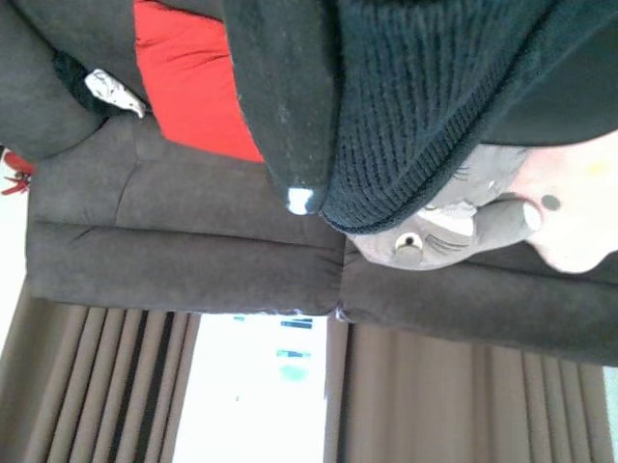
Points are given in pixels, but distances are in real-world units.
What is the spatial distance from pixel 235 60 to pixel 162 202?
0.995 meters

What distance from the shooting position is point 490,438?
115.1 centimetres

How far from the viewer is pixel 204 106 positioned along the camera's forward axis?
0.789 metres

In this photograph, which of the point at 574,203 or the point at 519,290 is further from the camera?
the point at 519,290

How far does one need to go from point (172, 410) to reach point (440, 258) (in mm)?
899

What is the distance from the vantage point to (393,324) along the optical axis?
109.1 centimetres

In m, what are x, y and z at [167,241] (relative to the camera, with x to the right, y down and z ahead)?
(-0.379, 0.014, 1.037)

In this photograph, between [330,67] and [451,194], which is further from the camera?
[451,194]

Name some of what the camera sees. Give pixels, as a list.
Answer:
- black knit (425, 107)

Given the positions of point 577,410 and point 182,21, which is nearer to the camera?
point 182,21

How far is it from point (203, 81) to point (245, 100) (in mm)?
723

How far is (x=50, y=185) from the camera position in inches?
39.44

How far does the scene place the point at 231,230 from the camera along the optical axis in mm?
1036

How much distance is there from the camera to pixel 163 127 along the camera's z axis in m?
0.903

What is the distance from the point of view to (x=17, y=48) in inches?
29.56

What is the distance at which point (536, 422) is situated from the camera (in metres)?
1.126

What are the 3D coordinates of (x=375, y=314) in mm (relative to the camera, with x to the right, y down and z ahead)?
(186, 220, 1085)

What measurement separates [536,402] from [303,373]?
70.5cm
